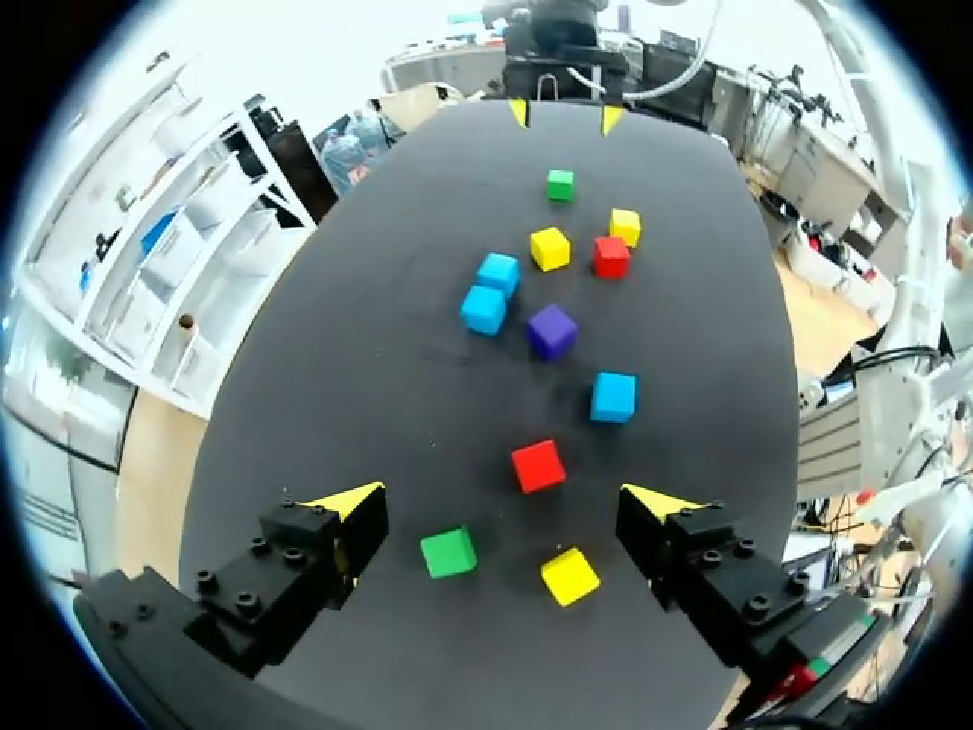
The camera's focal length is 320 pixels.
(1) Trimming the picture strip by strip from its top, does the purple cube at (552, 330) survive longer than the red cube at (538, 464)?
Solution: no
(2) Printed on a clear overhead transparency and flipped over, which side of the green cube at (450, 555) would the blue cube at (613, 402) show up on, left or right?
Solution: left
